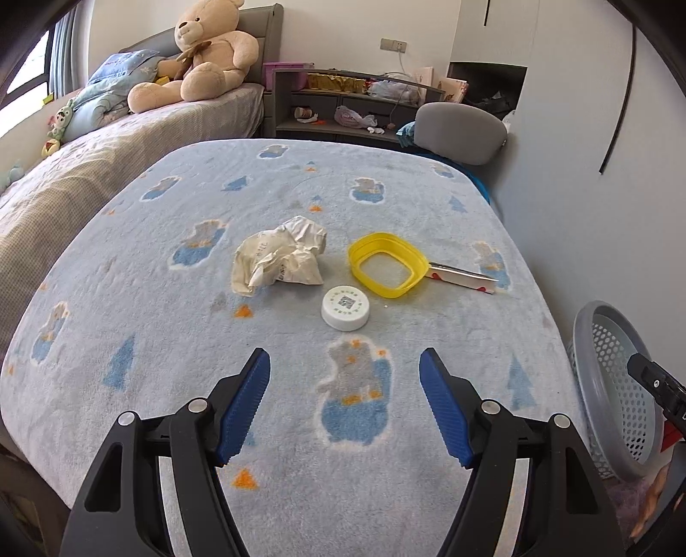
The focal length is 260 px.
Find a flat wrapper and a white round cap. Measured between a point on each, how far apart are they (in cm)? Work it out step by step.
Flat wrapper: pixel (465, 279), depth ≈ 25.2 cm
White round cap: pixel (345, 308), depth ≈ 20.8 cm
Difference in the image plane ≈ 12.7 cm
Depth difference = 25.2 - 20.8 = 4.4 cm
Total distance = sqrt(difference in the image plane^2 + depth difference^2) = sqrt(12.7^2 + 4.4^2) = 13.4 cm
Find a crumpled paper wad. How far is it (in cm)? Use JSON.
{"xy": [281, 257], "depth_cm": 21.3}
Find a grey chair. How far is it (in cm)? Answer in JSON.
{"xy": [458, 130], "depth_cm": 71.9}
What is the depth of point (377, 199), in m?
0.354
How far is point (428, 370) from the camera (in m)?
0.106
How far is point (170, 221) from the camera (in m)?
0.279
